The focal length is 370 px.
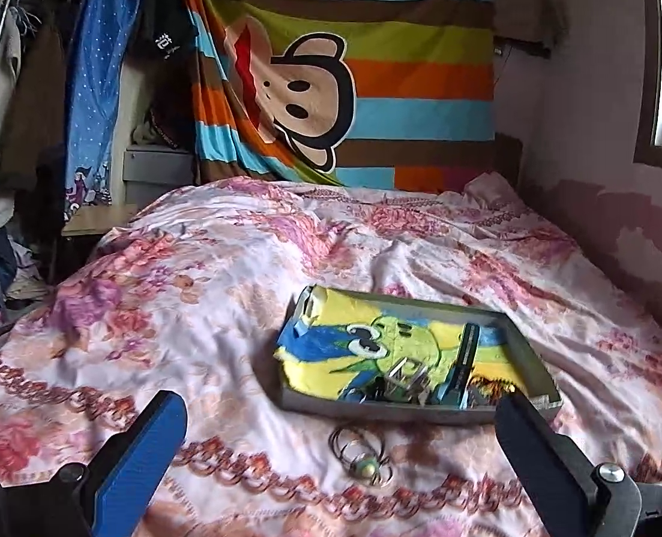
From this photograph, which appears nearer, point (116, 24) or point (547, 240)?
point (116, 24)

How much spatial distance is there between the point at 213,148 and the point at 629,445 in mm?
1430

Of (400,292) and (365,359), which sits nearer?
(365,359)

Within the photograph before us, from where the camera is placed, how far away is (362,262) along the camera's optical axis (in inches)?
34.66

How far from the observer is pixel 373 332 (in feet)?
1.79

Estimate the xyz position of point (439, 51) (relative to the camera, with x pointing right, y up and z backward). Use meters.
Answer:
(0.529, 1.092, -1.558)

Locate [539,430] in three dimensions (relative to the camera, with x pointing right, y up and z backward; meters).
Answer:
(0.054, -0.041, -0.078)

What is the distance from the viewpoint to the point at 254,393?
36.8cm

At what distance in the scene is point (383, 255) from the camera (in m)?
0.90

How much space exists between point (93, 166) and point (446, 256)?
3.850 ft

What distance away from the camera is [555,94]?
154.5 centimetres

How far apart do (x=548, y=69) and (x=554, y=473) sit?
224.5 centimetres

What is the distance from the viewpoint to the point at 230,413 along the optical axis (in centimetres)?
34.5

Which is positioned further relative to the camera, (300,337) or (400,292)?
(400,292)

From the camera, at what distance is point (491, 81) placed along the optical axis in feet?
5.20

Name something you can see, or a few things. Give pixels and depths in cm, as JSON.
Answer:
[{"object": "pale bead", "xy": [363, 457], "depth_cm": 35.5}, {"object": "striped monkey blanket", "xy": [347, 77], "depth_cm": 156.4}, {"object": "shallow grey tray", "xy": [527, 346], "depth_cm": 50.0}, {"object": "bed cover", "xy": [239, 304], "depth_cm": 51.3}]

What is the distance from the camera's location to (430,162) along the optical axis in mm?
1734

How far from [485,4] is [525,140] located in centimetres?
81.3
